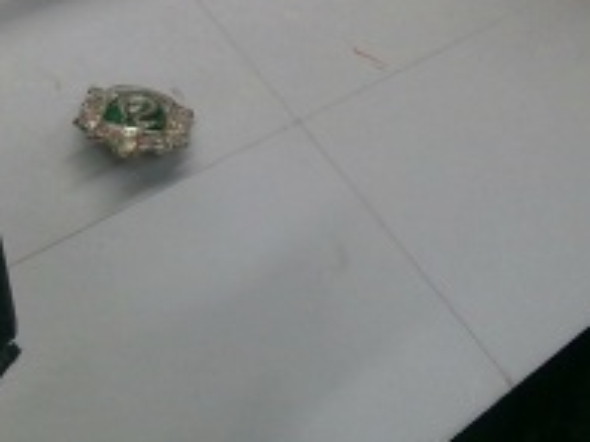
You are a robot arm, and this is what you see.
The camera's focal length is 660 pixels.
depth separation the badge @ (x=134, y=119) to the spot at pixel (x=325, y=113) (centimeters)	3.0
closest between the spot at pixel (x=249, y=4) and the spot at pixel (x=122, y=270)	spot at pixel (x=122, y=270)
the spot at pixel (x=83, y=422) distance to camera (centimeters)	16.1
